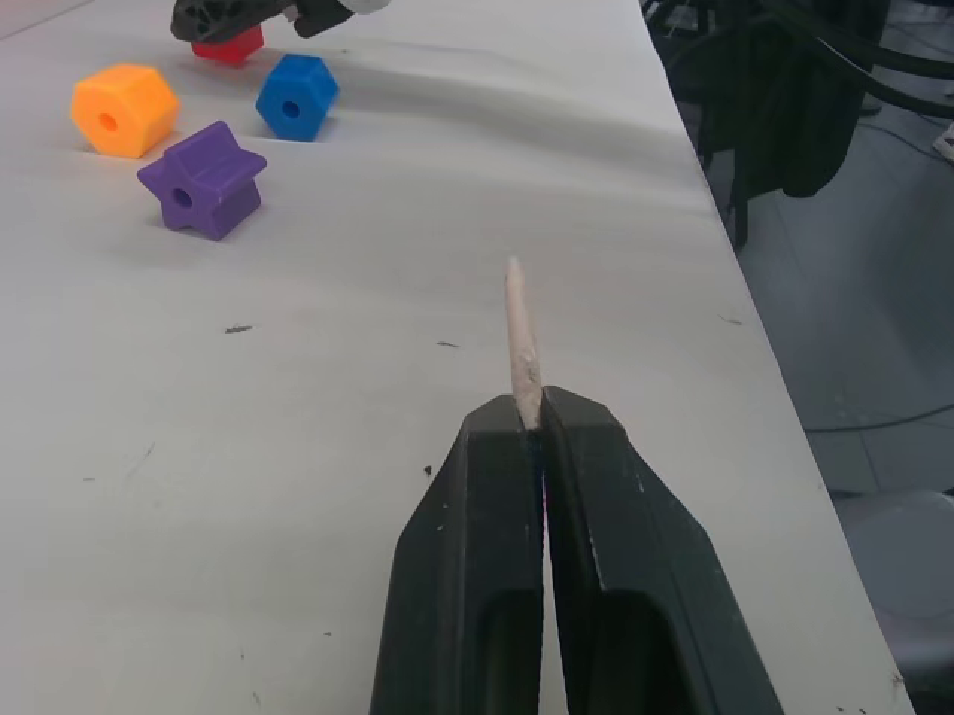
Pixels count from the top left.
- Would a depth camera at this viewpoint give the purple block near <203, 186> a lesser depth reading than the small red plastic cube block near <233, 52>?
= yes
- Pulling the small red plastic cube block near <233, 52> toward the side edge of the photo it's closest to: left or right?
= left
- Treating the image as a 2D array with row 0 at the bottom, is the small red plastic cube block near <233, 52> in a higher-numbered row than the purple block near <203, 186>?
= yes
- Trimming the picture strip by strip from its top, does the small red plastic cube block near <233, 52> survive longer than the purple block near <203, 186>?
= no
